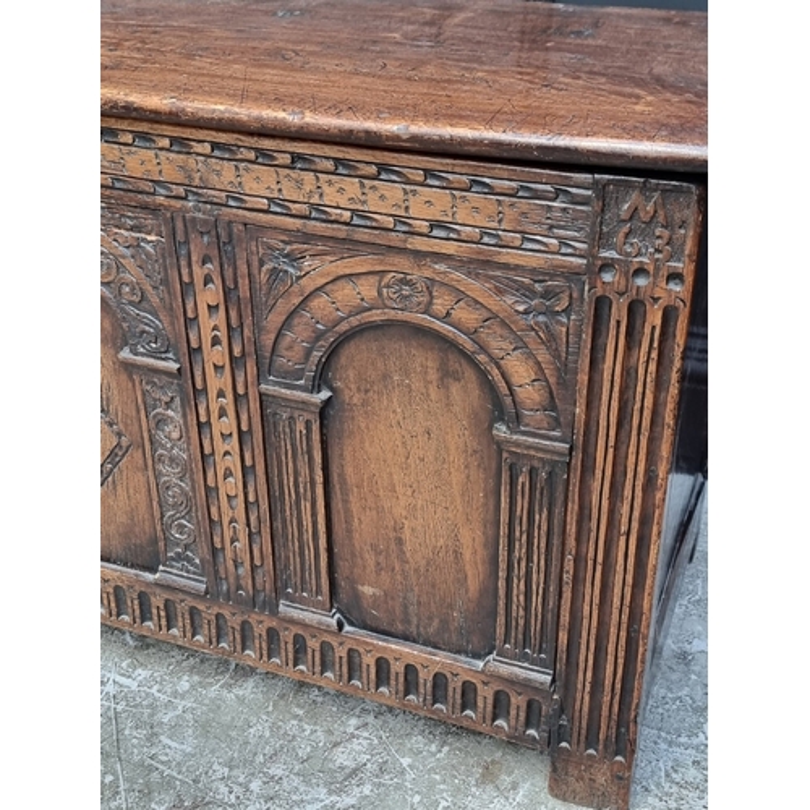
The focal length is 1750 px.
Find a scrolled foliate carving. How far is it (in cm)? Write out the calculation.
Position in the image: (172, 475)
Opposite edges: (159, 379), (185, 572)
Size in pixels = √((185 - 159)² + (572 - 379)²) = 195 px
Real size ≈ 22.3 cm
Distance from the camera = focal length × real size / size in pixels = 1750 × 22.3 / 195 = 200.1 cm
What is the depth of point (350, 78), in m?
1.77
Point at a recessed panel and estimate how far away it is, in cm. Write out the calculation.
Position in the image: (413, 488)
Opposite edges: (394, 326), (430, 643)
Size in pixels = √((430 - 394)² + (643 - 326)²) = 319 px
Real size ≈ 34.7 cm
Distance from the camera = focal length × real size / size in pixels = 1750 × 34.7 / 319 = 190.4 cm
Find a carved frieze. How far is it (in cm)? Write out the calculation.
Position in the image: (355, 191)
Opposite edges: (102, 157), (588, 221)
Size in pixels = √((588 - 102)² + (221 - 157)²) = 490 px
Real size ≈ 48.4 cm
Distance from the camera = focal length × real size / size in pixels = 1750 × 48.4 / 490 = 172.9 cm
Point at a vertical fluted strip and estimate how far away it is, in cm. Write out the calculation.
Position in the image: (297, 496)
Opposite edges: (289, 391), (306, 606)
Size in pixels = √((306 - 289)² + (606 - 391)²) = 216 px
Real size ≈ 24.1 cm
Distance from the camera = focal length × real size / size in pixels = 1750 × 24.1 / 216 = 195.3 cm
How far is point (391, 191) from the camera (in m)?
1.72
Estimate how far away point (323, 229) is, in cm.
176.6
